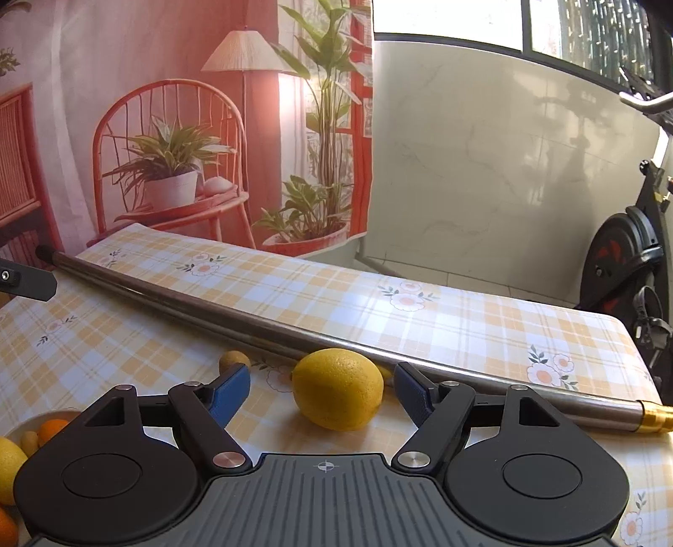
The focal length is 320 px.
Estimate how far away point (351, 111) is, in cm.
92.5
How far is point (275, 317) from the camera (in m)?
0.323
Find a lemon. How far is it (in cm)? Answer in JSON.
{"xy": [337, 386], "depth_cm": 19.1}
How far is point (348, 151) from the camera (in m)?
0.990
